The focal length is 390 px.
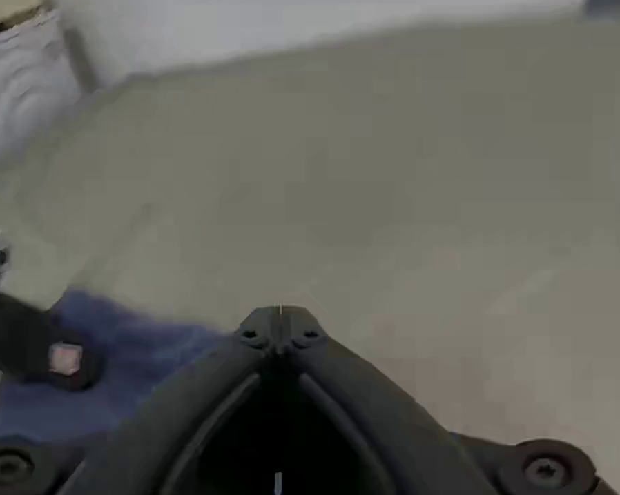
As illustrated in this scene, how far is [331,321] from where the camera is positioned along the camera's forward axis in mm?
329

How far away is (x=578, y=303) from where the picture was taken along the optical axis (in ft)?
0.910

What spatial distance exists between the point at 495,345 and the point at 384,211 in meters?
0.190

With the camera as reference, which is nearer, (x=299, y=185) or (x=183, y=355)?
(x=183, y=355)

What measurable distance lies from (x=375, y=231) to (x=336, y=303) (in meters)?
0.095

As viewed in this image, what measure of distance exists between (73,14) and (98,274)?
1.391 meters

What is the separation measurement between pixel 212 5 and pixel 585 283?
125.1cm

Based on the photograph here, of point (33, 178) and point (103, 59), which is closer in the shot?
point (33, 178)

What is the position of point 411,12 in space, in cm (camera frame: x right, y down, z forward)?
(31.0, -66.0, 96.3)

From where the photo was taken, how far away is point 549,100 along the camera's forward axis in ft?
1.675

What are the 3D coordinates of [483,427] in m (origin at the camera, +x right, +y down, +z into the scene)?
(0.114, 0.127, 0.238)

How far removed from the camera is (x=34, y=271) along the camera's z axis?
436 millimetres

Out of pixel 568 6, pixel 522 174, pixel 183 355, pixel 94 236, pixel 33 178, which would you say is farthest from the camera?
pixel 568 6

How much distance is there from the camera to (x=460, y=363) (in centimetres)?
27.6

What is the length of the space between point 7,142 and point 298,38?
1.026m

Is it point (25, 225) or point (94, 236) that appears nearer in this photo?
point (94, 236)

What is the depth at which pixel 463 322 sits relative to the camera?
299 millimetres

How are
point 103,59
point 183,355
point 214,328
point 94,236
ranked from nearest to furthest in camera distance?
point 183,355
point 214,328
point 94,236
point 103,59

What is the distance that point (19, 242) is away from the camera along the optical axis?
494mm

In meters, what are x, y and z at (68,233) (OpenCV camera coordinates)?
(-0.340, -0.002, 0.494)

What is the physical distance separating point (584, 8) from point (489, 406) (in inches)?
46.43

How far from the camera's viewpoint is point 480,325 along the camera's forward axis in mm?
293

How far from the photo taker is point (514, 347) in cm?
27.2
